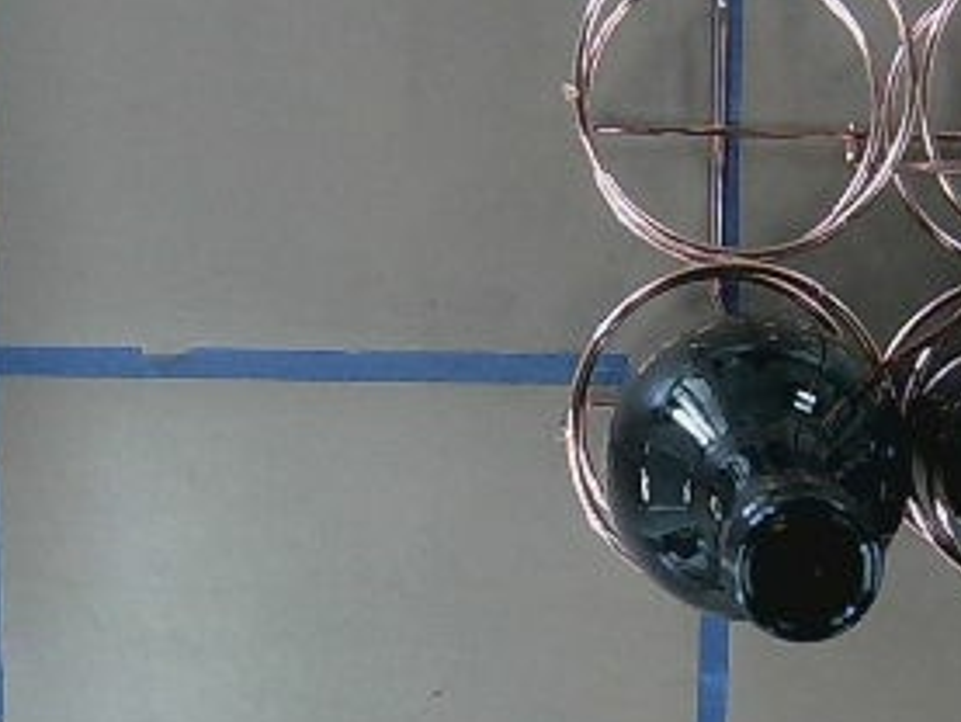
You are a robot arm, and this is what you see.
narrower than 4 centimeters, the wine bottle at pixel [754, 442]?
[A] No [B] Yes
=> [A]
Find the distance between the wine bottle at pixel [754, 442] and the camera.
[A] 35.0 centimeters [B] 23.5 centimeters
=> [A]
